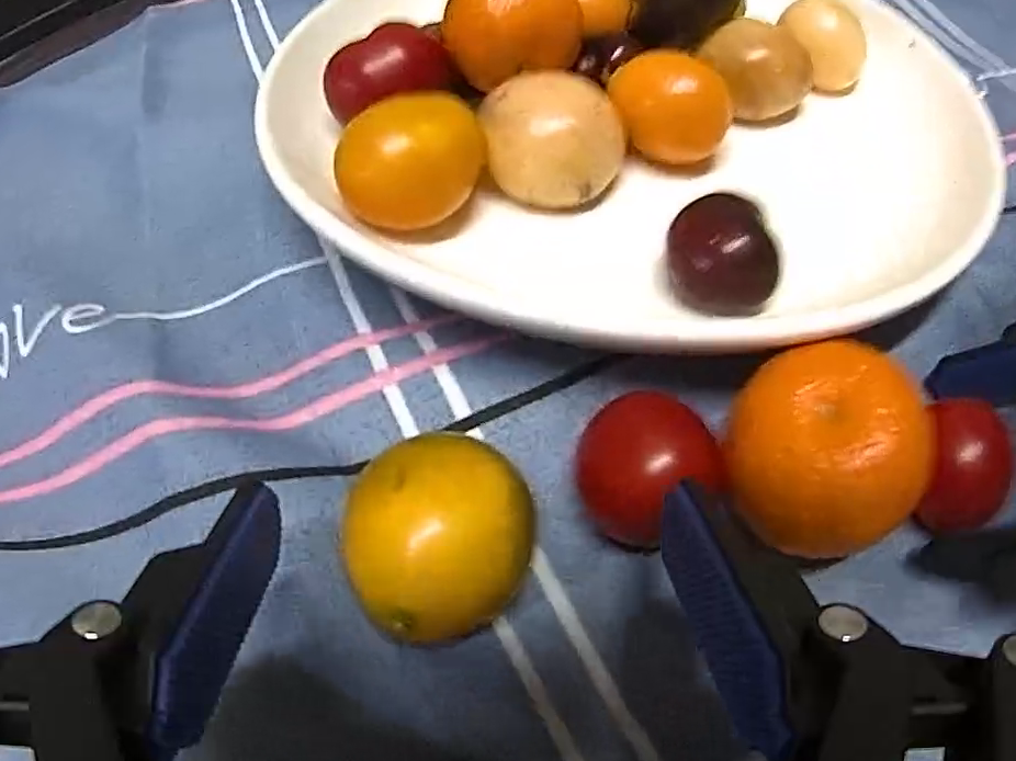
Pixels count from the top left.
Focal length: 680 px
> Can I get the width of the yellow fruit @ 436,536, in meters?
0.036 m
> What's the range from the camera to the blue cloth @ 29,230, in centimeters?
22.8 cm
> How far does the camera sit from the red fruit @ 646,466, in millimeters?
124 mm
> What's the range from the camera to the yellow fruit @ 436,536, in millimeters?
110 mm
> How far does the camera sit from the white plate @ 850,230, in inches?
7.1 in
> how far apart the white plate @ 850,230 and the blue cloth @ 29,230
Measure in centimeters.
29.6 cm
